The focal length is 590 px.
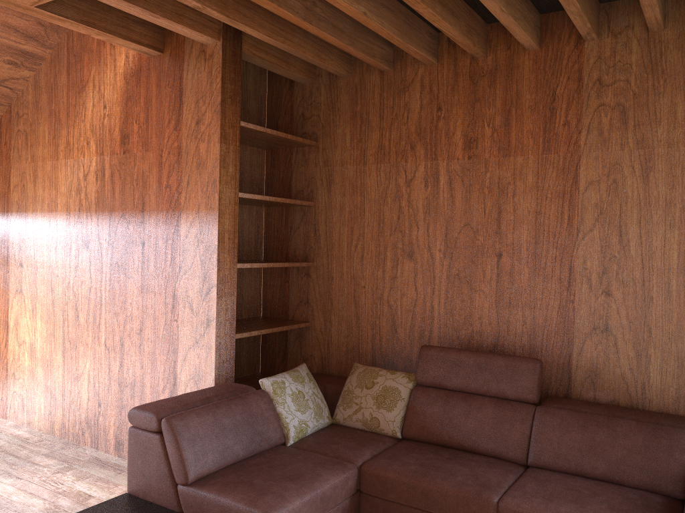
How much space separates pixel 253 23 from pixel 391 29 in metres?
0.66

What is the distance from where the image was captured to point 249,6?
280cm

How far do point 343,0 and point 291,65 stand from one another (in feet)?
3.57

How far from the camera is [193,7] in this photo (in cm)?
259

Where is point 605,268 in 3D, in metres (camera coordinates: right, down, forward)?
(1.21, 0.04, 2.83)

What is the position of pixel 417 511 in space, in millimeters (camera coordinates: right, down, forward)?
(273, 1060, 2498)

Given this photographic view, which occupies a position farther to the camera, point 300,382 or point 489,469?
point 300,382

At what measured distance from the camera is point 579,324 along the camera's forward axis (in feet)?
9.51

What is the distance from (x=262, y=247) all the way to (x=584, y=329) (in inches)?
81.9

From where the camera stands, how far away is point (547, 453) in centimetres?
261

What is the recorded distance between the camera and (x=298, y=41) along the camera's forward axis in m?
3.13

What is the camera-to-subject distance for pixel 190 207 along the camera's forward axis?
3.13 m

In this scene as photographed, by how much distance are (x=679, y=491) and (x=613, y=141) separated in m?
1.55

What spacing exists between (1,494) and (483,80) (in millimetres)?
3222

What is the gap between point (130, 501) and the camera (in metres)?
2.46

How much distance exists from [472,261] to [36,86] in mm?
3027

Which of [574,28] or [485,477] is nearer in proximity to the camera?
[485,477]

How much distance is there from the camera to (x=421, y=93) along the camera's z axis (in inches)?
132

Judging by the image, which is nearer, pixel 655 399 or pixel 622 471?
pixel 622 471

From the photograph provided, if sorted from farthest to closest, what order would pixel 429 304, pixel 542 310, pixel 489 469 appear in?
pixel 429 304
pixel 542 310
pixel 489 469

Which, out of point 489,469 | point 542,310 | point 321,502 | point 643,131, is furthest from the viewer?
point 542,310

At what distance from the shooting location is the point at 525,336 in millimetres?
3038

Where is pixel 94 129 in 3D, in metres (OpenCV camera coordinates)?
(-1.55, -0.78, 3.56)
